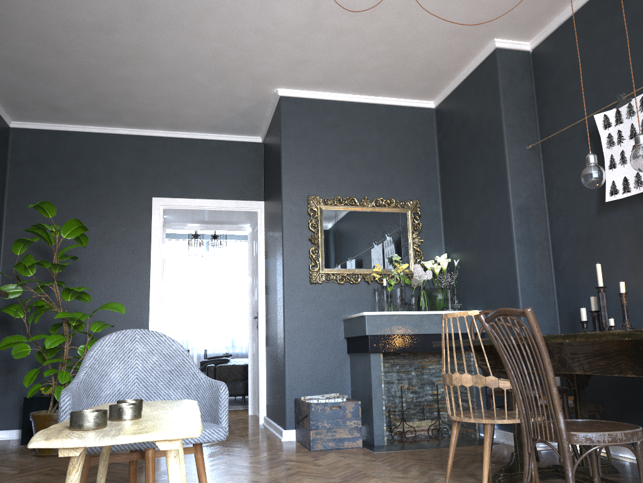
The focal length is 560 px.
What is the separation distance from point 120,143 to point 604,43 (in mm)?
4424

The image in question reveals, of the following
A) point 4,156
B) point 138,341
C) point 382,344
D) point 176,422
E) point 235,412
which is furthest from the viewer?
point 235,412

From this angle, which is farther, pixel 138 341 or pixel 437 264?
pixel 437 264

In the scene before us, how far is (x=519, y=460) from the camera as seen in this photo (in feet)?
9.47

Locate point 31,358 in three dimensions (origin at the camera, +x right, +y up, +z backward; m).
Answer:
(-2.68, -1.00, -5.15)

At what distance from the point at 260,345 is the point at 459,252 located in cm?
221

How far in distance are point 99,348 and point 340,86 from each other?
3386 mm

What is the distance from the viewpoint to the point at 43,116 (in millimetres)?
5386

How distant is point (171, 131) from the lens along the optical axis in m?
5.82

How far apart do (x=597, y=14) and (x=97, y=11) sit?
10.9 feet

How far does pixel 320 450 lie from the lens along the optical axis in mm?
3945

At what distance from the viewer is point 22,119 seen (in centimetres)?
544

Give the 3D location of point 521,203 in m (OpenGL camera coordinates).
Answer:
(1.47, 0.34, -4.09)

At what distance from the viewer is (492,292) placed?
4.28 m

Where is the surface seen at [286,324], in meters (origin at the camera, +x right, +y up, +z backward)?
(-0.29, -0.61, -4.62)

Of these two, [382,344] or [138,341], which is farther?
[382,344]

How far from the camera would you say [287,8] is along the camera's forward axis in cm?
381

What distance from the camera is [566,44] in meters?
3.94

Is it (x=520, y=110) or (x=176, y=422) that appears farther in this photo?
(x=520, y=110)

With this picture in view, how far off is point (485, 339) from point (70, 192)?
4480 millimetres

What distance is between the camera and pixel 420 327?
14.0ft

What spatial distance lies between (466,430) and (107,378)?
3052 millimetres

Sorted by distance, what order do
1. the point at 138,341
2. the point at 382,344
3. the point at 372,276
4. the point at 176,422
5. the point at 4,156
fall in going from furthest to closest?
the point at 4,156
the point at 372,276
the point at 382,344
the point at 138,341
the point at 176,422
